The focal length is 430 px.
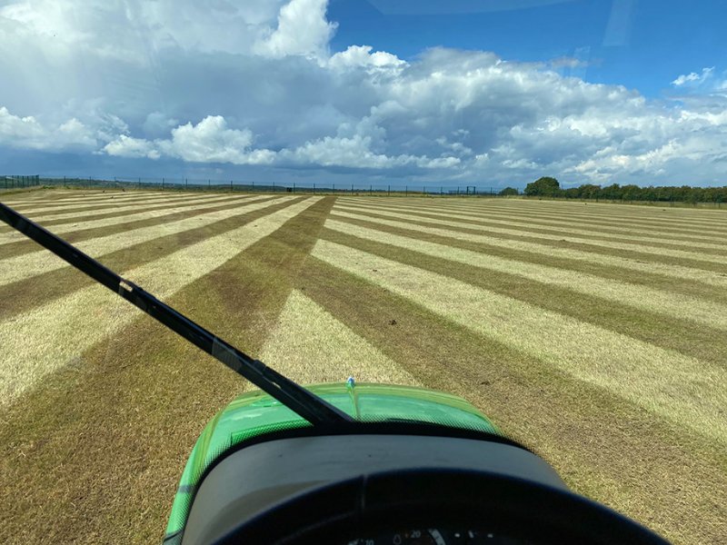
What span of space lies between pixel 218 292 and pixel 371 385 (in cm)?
583

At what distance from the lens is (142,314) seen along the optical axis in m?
6.46

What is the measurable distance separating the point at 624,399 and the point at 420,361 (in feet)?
6.97

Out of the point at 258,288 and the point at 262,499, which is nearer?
the point at 262,499

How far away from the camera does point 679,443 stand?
12.0 feet

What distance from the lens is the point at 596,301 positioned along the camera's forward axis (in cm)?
781

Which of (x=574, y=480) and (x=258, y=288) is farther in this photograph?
(x=258, y=288)

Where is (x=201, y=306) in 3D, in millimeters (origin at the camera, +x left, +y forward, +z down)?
(2552, 6801, 536)

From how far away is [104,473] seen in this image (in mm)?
3084

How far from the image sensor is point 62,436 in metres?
3.48

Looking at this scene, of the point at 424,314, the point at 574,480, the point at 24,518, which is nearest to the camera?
the point at 24,518

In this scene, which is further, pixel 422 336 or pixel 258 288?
pixel 258 288

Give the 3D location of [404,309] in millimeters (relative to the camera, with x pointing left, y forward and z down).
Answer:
(-679, 7098, 604)

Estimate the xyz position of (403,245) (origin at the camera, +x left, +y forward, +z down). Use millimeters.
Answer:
(-1255, 13727, -851)

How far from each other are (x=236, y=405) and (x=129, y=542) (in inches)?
45.4

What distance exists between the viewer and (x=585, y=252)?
1329 centimetres

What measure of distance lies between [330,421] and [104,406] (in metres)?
3.37

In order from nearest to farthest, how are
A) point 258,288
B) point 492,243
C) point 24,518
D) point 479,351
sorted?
1. point 24,518
2. point 479,351
3. point 258,288
4. point 492,243

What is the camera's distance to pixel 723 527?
2.76m

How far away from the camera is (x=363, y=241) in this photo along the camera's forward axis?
14.5m

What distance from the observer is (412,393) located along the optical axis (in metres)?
2.28

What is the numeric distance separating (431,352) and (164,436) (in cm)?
313

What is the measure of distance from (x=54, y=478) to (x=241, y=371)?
2.50 m
